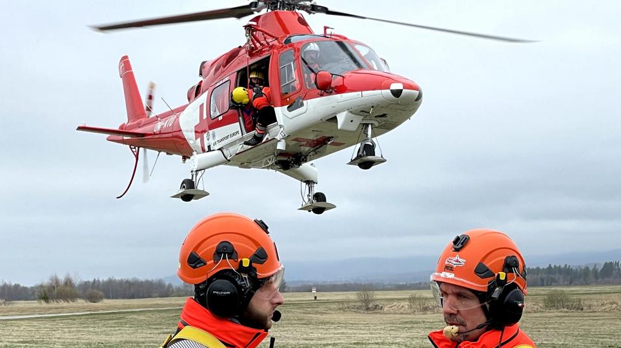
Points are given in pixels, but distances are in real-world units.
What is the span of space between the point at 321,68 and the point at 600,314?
23317mm

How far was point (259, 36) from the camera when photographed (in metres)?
16.8

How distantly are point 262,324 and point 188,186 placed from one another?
13.9m

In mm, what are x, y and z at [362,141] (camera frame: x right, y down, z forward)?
(1052, -660, 14469)

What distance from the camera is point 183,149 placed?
757 inches

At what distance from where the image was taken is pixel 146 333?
25698mm

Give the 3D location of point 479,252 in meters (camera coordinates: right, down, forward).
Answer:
(0.99, 0.47, 4.22)

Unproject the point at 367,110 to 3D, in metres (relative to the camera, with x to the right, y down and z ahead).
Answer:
(1.14, -1.27, 14.31)

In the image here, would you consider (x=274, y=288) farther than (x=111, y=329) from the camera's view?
No

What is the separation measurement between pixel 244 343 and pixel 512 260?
1.76 meters

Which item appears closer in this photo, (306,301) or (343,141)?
(343,141)

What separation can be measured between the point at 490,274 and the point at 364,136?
35.9ft

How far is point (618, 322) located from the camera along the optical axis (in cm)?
2804

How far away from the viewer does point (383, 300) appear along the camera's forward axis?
175 feet

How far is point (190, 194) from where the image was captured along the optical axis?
55.6 feet

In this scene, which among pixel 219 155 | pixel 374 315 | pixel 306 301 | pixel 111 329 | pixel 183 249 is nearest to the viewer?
pixel 183 249

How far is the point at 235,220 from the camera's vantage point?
11.6 ft

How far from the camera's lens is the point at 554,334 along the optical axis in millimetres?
23277

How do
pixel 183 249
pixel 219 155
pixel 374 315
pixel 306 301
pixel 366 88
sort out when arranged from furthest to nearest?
pixel 306 301, pixel 374 315, pixel 219 155, pixel 366 88, pixel 183 249

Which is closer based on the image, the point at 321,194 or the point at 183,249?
the point at 183,249

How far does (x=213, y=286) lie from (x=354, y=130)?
11.8 m

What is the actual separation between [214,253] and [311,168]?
14.4 meters

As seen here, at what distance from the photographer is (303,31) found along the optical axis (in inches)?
659
